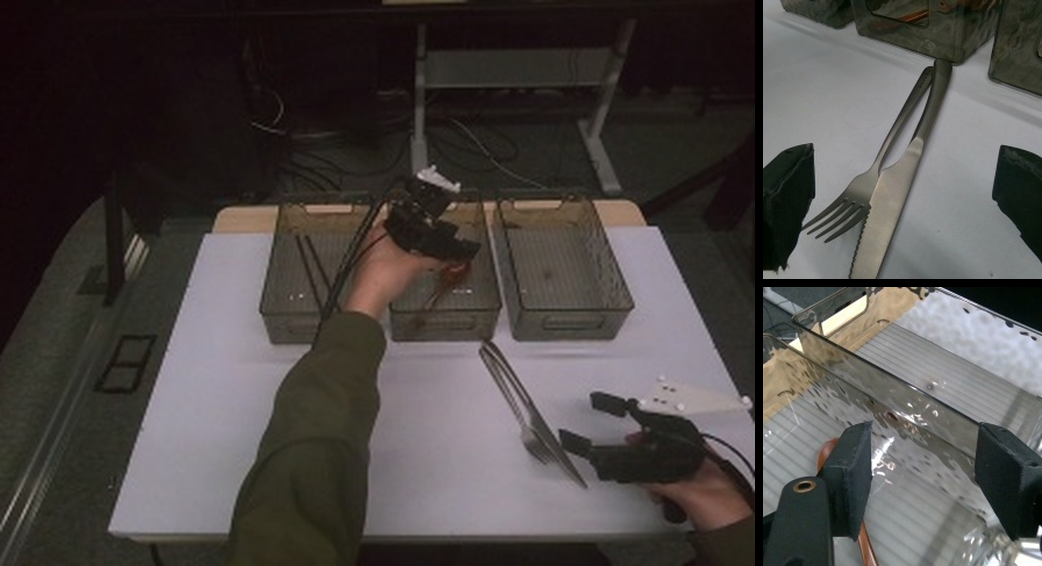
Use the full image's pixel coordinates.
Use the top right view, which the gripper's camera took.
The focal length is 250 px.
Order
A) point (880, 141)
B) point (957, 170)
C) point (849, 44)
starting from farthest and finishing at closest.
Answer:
point (849, 44) → point (880, 141) → point (957, 170)

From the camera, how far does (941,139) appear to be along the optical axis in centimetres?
19.0

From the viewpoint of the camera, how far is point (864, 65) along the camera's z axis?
10.44 inches

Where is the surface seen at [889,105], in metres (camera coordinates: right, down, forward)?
(-0.012, -0.030, 0.219)

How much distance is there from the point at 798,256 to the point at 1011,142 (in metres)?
0.156

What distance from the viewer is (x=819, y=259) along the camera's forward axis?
13.7 cm

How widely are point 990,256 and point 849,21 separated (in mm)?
321

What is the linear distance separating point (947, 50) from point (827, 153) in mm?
148

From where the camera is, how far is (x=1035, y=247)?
0.080 meters

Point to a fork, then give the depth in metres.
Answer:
(878, 163), 0.179 metres

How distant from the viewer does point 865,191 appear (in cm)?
16.4

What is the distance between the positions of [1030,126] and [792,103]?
204mm

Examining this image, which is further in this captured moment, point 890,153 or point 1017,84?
point 1017,84

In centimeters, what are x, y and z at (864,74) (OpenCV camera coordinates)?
(-3.9, -6.5, 25.3)

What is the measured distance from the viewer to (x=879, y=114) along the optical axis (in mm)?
213

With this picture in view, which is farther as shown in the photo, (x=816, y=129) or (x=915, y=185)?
(x=816, y=129)

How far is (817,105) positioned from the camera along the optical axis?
229 millimetres

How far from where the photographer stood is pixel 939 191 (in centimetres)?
16.1
